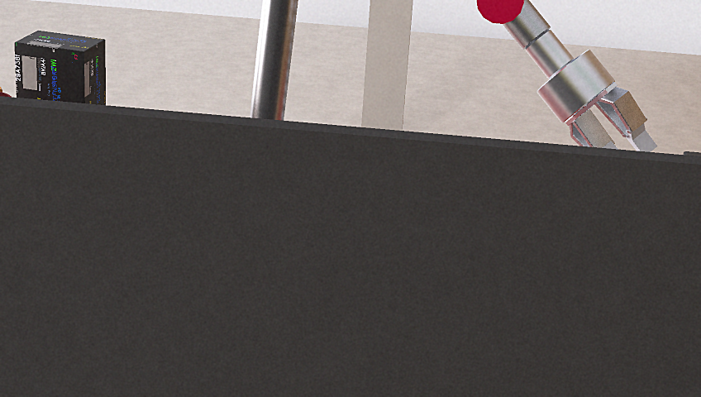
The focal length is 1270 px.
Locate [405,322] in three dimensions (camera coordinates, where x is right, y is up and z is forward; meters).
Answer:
(0.047, -0.105, 1.088)

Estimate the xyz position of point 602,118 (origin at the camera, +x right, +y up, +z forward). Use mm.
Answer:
(1002, 318, 5073)

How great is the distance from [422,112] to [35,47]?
341.3 centimetres

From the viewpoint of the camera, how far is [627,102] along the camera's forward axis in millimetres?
1517

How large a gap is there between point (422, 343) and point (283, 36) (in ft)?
1.969

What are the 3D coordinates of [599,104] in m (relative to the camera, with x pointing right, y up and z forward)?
(0.301, 0.113, 1.539)

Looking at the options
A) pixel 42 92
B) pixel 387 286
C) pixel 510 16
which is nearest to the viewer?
pixel 387 286

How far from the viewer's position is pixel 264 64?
159.2 cm

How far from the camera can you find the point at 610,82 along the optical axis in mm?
1555

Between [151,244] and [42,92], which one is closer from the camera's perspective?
[151,244]

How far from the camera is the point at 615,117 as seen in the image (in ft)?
5.042

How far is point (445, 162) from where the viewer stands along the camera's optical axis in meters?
1.031

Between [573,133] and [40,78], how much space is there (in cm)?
69.8

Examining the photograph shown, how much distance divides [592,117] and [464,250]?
24.22 inches

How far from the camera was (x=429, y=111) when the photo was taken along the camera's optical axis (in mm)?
5021

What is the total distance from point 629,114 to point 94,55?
693mm

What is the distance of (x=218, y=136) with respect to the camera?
1.038 metres

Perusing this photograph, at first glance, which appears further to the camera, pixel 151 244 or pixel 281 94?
pixel 281 94

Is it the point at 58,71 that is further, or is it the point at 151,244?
the point at 58,71

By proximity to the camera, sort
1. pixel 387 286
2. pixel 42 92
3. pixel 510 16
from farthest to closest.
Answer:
pixel 42 92 → pixel 510 16 → pixel 387 286

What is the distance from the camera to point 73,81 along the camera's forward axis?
1661 mm

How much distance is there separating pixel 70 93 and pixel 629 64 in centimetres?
450.2

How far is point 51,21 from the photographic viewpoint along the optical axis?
5.889 meters
